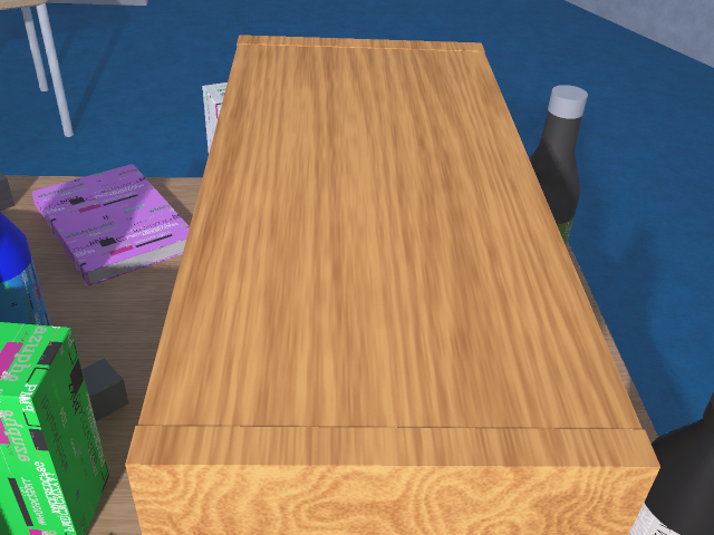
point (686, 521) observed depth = 42.1 centimeters.
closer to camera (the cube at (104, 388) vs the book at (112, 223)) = The cube.
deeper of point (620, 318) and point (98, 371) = Point (620, 318).
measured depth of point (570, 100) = 62.0 centimeters.
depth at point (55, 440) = 47.3 centimeters.
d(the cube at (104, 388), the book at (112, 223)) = 26.2 centimeters.
